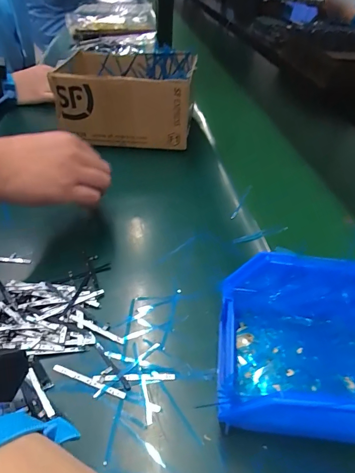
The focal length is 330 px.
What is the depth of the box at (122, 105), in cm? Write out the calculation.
Opposite edges: (54, 100), (193, 100)
True size ≈ 22.6 cm
Apparent size = 193 − 54 = 139 px
Depth = focal length × true size / apparent size = 330 × 22.6 / 139 = 53.7 cm
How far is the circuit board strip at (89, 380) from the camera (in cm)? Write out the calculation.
Opposite edges: (53, 366), (125, 397)
True size ≈ 5.7 cm
Apparent size = √((125 − 53)² + (397 − 366)²) = 78 px
Depth = focal length × true size / apparent size = 330 × 5.7 / 78 = 24.1 cm
